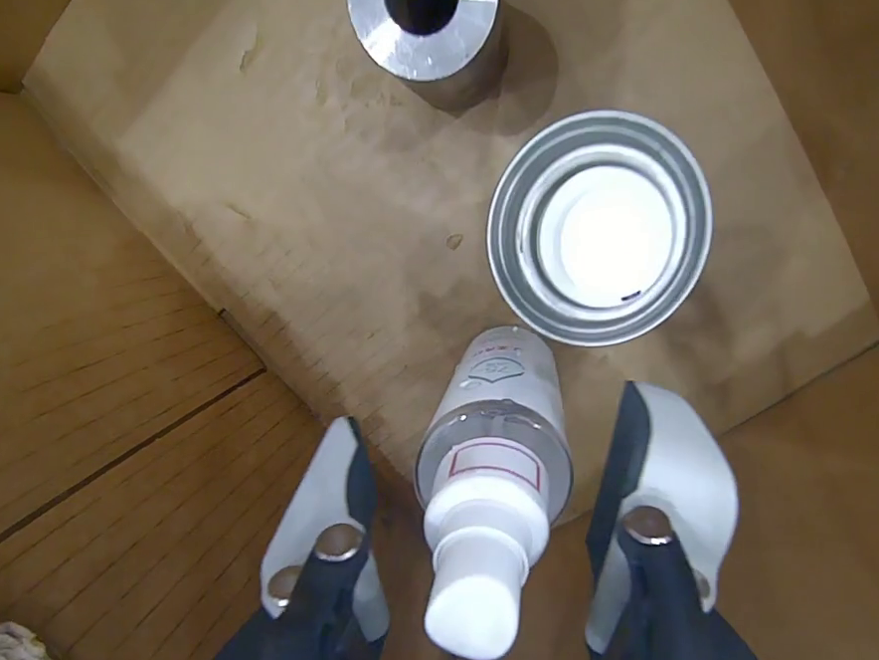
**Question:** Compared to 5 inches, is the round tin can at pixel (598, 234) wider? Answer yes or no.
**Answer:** no

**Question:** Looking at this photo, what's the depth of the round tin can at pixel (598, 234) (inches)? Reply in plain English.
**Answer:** 5.0 inches, roughly.

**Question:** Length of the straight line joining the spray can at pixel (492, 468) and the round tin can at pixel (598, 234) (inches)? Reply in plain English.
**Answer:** 2.9 inches or so.

